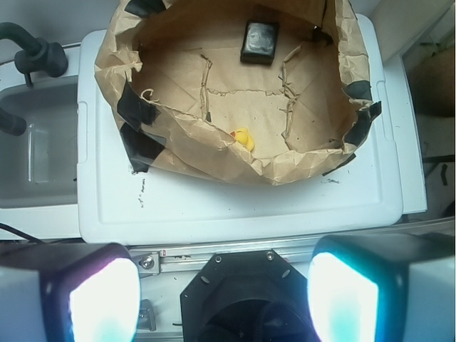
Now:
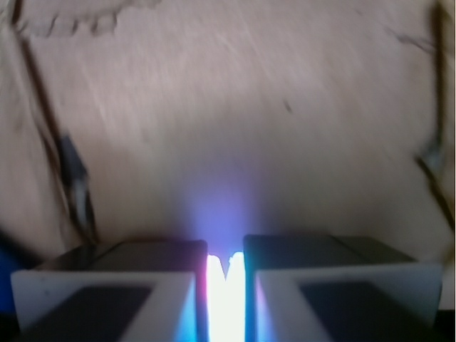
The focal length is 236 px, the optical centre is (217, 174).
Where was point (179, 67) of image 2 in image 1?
[227, 107]
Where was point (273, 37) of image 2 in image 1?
[248, 105]
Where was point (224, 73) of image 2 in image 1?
[236, 110]
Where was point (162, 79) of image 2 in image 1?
[223, 109]
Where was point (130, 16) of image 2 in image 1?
[218, 95]
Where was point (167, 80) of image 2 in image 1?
[224, 110]
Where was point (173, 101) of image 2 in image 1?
[224, 114]
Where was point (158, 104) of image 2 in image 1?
[220, 114]
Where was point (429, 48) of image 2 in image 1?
[285, 111]
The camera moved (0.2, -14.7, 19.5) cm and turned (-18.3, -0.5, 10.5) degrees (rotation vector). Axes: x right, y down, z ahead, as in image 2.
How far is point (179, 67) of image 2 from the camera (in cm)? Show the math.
Match in image 1: (227, 107)
Lens distortion: small
Without the rotation = (227, 107) rotated by (18.3, 0.5, -10.5) degrees = (209, 13)
Parallax in y = 13 - 67 = -54 px
Pixels from centre = 13 - 174 = -161 px
Depth = (focal length * move down - pixels from centre * move ahead) / parallax = (236 * (-14.7) - (-161) * 19.5) / (-54) = (-3469.2 - (-3139.5)) / (-54) = -329.7 / (-54) = 6.1 cm
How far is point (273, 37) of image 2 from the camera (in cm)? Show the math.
Match in image 1: (248, 105)
Lens distortion: small
Without the rotation = (248, 105) rotated by (18.3, 0.5, -10.5) degrees = (232, 6)
Parallax in x = 232 - 273 = -41 px
Pixels from centre = 232 - 217 = 15 px
Depth = (focal length * move right - pixels from centre * move ahead) / parallax = (236 * 0.2 - 15 * 19.5) / (-41) = (47.2 - 292.5) / (-41) = -245.3 / (-41) = 6.0 cm
